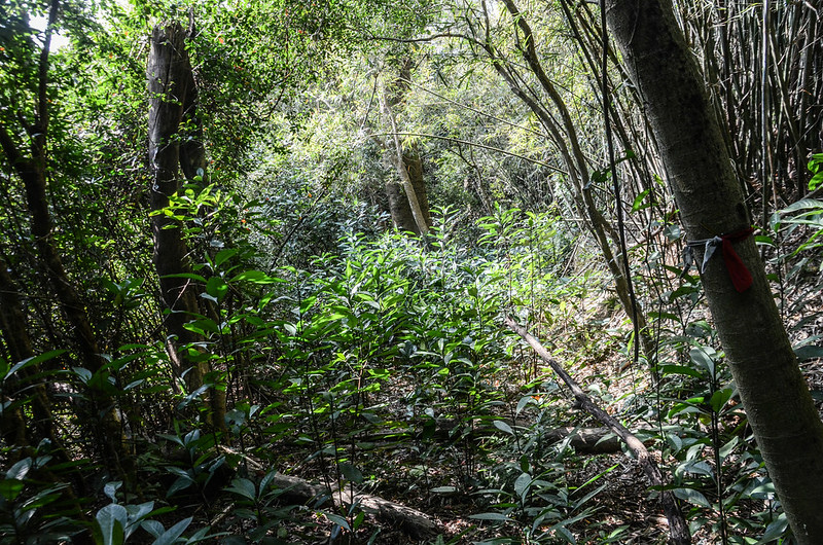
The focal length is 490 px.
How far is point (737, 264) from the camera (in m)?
0.976
